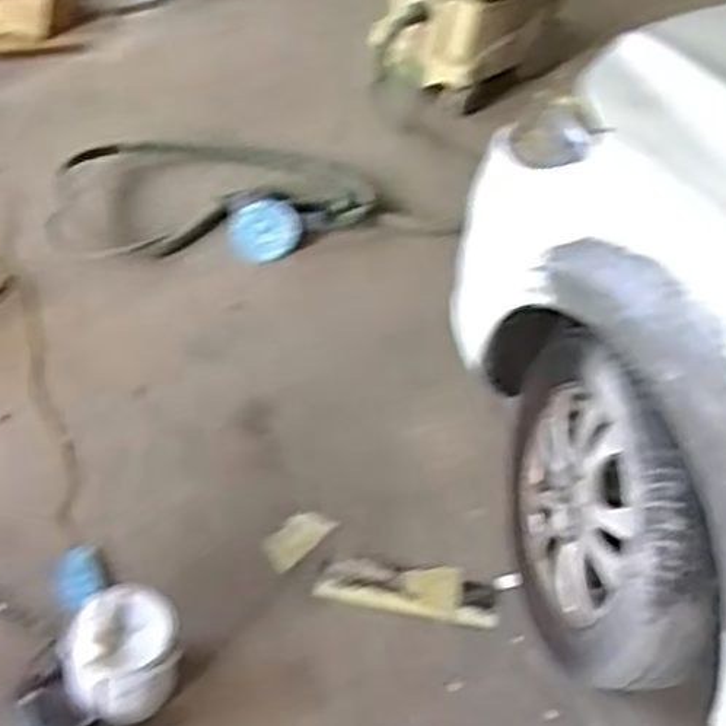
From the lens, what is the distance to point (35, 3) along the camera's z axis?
2664 mm

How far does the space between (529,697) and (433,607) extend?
210 mm

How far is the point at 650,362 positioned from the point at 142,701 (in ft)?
2.82

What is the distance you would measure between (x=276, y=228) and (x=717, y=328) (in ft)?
4.00

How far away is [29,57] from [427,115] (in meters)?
1.08

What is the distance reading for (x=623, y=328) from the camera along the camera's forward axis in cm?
136.4

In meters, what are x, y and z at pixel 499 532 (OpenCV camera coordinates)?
(0.241, 0.301, 1.776)

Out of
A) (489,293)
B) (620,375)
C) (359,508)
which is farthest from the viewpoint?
(359,508)

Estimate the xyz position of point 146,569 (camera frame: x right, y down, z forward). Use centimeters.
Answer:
(-36.2, 34.5, 165.2)

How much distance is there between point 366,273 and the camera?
2.20 meters

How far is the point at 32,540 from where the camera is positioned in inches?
65.94

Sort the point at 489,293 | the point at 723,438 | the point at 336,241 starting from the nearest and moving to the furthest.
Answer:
the point at 723,438, the point at 489,293, the point at 336,241

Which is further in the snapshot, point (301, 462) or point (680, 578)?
point (301, 462)

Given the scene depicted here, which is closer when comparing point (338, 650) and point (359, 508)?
point (338, 650)

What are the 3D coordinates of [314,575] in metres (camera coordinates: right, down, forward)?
(-0.082, 0.357, 1.673)

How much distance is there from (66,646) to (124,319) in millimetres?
840

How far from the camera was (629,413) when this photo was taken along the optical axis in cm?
139.9

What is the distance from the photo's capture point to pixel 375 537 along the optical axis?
1.80m

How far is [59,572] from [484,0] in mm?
1877

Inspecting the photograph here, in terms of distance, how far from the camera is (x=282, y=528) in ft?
5.66

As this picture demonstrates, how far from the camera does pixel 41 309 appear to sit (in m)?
2.06

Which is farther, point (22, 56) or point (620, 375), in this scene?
point (22, 56)

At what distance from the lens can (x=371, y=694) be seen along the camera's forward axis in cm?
151.6
